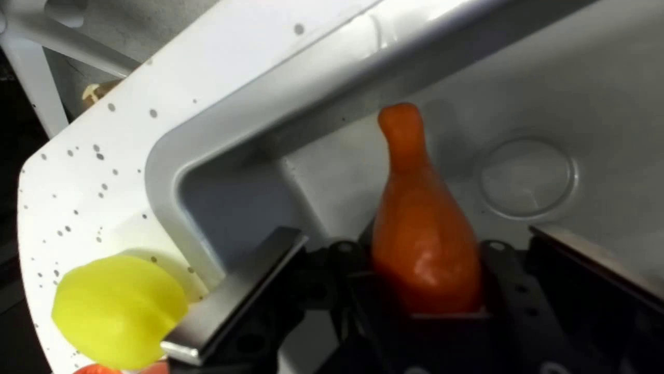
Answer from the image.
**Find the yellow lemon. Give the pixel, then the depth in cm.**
x=120, y=308, 13.7 centimeters

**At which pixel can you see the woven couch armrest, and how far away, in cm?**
I'd need a view that shows the woven couch armrest, and this one doesn't.

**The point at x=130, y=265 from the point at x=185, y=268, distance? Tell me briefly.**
About 2.1 centimeters apart.

